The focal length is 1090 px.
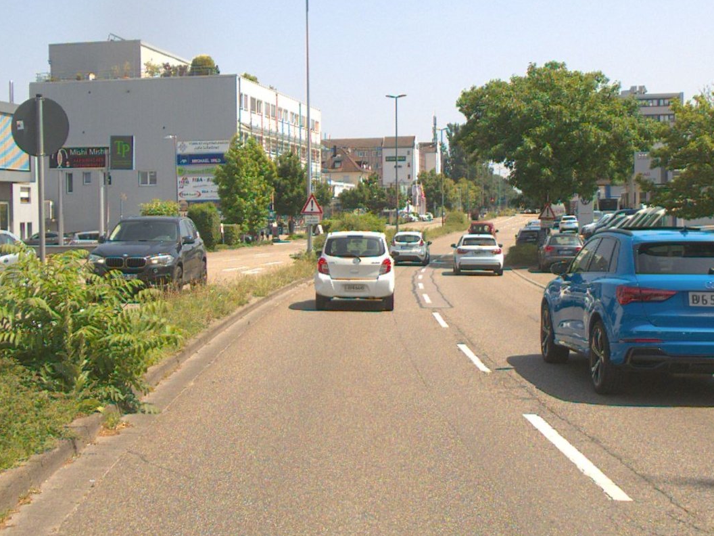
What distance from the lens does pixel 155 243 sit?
23351 mm

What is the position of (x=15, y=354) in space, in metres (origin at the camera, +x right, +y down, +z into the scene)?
(-2.85, 0.69, 9.08)

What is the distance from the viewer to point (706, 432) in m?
8.56

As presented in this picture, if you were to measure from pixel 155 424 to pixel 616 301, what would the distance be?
4.49m

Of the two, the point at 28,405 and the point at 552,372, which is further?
the point at 552,372

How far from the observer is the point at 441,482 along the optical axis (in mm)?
6808

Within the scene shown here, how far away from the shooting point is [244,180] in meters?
78.7

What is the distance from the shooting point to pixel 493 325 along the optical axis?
60.4 ft

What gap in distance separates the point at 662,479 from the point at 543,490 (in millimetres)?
898

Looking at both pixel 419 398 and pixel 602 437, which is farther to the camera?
pixel 419 398

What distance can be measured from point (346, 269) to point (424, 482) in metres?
14.5

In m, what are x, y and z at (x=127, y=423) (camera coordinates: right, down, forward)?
(-1.81, 1.17, 8.62)

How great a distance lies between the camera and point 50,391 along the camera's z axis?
7.61m

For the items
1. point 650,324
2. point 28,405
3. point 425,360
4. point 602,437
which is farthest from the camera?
point 425,360

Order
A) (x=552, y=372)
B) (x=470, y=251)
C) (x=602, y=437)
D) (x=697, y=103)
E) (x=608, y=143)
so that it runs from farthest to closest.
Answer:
(x=608, y=143) > (x=470, y=251) > (x=697, y=103) > (x=552, y=372) > (x=602, y=437)

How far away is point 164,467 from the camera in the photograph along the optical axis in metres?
7.22

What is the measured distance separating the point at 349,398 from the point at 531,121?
1482 inches

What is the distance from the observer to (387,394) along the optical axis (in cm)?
1051

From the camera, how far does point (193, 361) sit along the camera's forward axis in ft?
42.1

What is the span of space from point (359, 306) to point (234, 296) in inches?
102

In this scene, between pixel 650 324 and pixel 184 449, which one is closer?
pixel 184 449

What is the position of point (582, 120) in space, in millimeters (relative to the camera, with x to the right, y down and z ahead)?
(9364, -5827, 45442)

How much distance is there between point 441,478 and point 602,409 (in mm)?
3325
